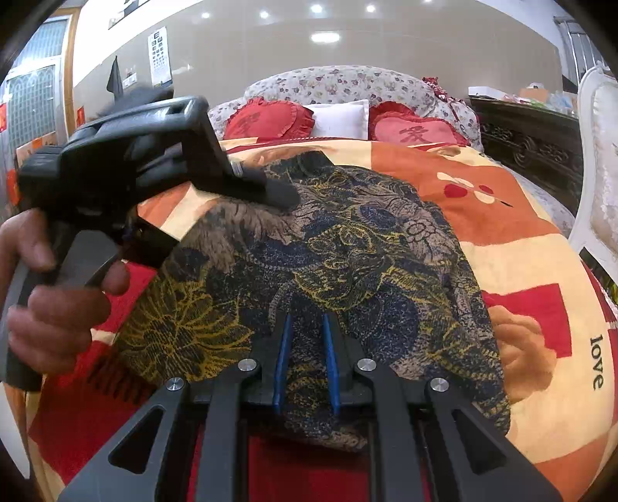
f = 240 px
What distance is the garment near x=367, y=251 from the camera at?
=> The garment near x=367, y=251 sits about 14.1 cm away.
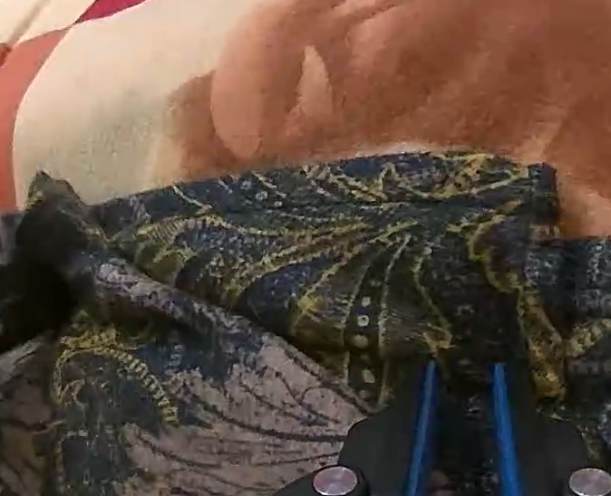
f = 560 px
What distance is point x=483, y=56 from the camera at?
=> Point x=483, y=56 sits about 12.3 cm away.
